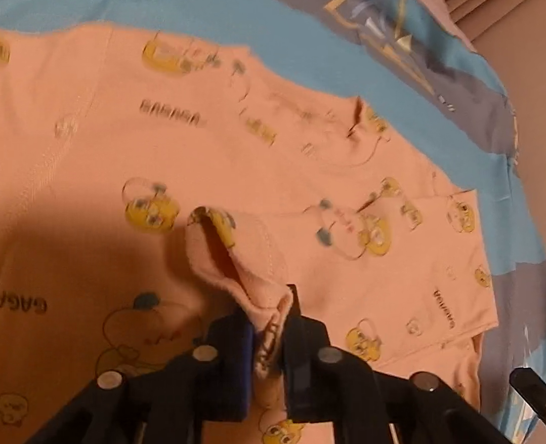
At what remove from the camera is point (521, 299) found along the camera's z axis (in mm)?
373

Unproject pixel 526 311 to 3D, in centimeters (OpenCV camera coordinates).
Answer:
(42.6, 15.4, 37.9)

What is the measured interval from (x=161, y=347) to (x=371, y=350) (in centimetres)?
11.6

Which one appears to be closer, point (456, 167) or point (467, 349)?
point (467, 349)

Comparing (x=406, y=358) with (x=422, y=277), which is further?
(x=422, y=277)

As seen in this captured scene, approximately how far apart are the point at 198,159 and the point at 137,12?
12.1 centimetres

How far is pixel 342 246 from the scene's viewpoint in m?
0.174

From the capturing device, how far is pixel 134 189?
0.122 m

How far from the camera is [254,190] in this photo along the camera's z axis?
0.157 meters

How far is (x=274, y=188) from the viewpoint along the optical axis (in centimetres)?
16.5

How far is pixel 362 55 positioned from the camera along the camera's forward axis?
314mm

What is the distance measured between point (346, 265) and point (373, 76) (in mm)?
243

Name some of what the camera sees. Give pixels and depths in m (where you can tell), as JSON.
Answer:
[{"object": "peach garment", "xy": [79, 149], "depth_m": 0.112}, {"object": "pinched cuff", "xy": [241, 260]}]

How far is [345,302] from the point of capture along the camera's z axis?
162 millimetres

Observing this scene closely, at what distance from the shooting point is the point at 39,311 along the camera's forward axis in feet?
0.273

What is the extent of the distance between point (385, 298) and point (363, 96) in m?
0.192

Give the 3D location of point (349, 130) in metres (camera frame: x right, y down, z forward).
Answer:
(0.060, -0.071, 0.228)

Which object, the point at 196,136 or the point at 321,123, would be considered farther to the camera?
the point at 321,123
